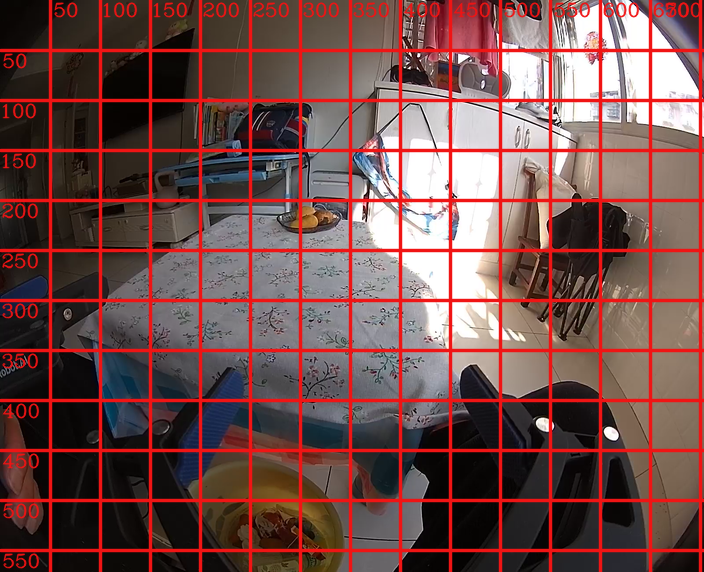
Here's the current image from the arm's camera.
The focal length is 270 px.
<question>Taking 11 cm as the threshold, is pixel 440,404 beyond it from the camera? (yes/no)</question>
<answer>Yes.</answer>
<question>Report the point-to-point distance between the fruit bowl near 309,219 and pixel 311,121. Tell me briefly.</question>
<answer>Best guess: 100.4 cm.</answer>
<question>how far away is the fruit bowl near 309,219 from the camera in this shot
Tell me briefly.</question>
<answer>About 55.8 cm from the camera.</answer>
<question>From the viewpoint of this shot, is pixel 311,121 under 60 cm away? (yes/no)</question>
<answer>No.</answer>
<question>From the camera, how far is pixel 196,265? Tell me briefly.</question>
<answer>About 40.5 cm.</answer>
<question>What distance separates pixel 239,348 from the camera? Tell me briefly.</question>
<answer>24.4 cm from the camera.</answer>
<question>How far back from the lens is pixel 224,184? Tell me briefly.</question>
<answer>Depth: 151.0 cm.</answer>
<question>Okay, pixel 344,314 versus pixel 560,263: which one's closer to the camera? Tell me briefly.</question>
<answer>The closer one is pixel 344,314.</answer>
